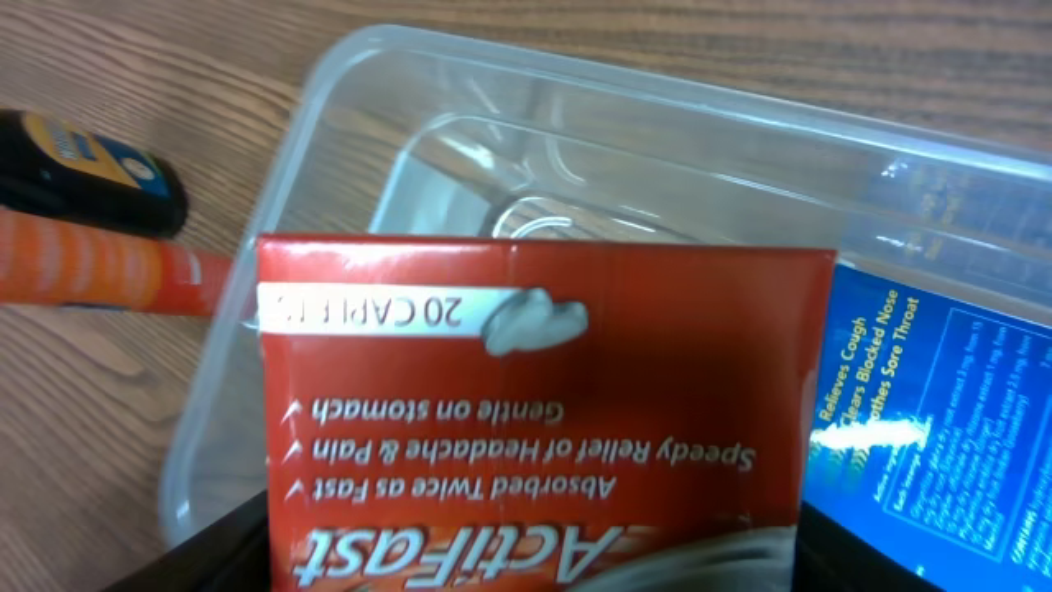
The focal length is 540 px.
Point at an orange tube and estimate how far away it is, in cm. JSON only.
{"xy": [71, 263], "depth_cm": 16.4}
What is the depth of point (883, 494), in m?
0.154
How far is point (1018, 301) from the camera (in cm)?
15.7
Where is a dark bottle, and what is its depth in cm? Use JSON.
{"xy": [78, 178], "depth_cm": 22.5}
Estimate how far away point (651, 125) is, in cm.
20.1
